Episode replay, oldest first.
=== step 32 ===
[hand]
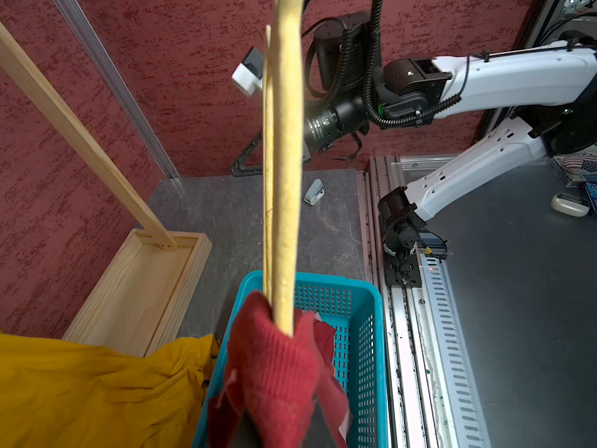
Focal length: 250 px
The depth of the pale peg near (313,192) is 73 centimeters.
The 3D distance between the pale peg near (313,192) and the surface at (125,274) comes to 56 centimeters.
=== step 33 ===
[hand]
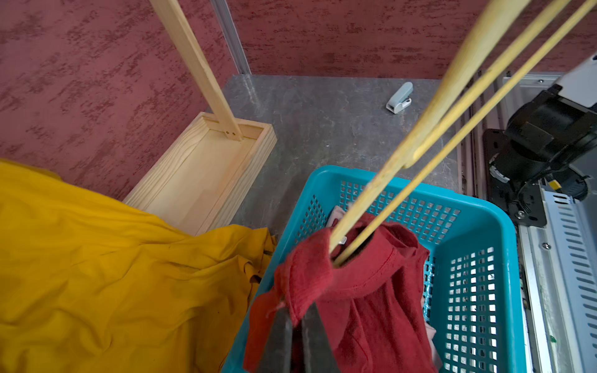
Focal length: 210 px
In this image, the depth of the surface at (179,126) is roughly 61 centimeters.
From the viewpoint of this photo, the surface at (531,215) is 34 centimeters away.
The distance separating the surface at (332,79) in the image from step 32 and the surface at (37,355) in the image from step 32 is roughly 61 centimeters.
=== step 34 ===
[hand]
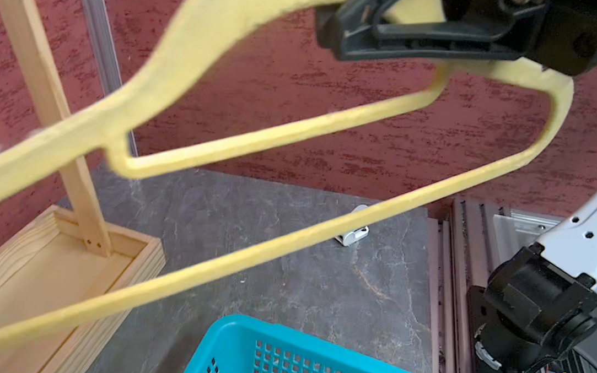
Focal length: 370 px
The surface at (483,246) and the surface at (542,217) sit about 15 centimeters from each other.
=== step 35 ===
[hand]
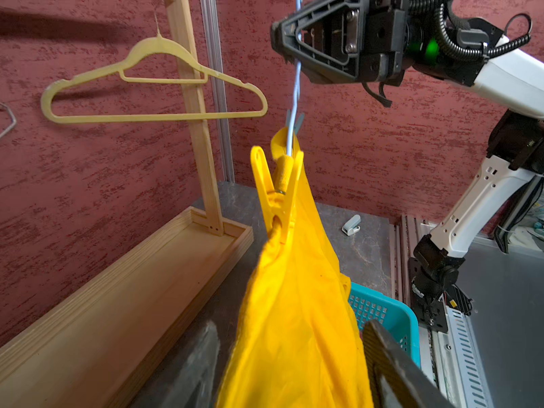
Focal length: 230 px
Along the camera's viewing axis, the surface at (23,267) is 48 centimeters out.
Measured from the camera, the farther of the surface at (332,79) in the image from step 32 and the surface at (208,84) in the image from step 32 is the surface at (208,84) in the image from step 32.
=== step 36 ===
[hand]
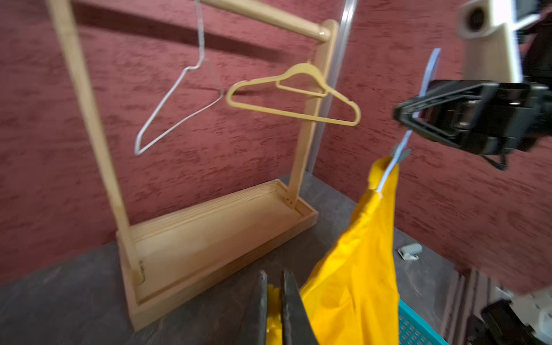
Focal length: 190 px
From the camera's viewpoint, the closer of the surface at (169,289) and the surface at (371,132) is the surface at (169,289).
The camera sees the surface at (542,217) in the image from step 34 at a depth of 76 centimeters.
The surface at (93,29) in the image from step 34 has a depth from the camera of 73 centimeters.
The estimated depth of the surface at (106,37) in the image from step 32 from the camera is 62 centimeters.
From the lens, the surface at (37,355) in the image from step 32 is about 39 centimeters away.
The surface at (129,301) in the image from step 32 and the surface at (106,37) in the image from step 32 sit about 64 centimeters from each other.
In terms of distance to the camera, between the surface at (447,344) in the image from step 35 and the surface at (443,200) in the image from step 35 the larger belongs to the surface at (443,200) in the image from step 35.
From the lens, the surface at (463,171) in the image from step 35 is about 66 centimeters away.
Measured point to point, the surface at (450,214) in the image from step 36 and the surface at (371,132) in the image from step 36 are 39 centimeters apart.
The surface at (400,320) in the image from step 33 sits 20 centimeters from the camera.
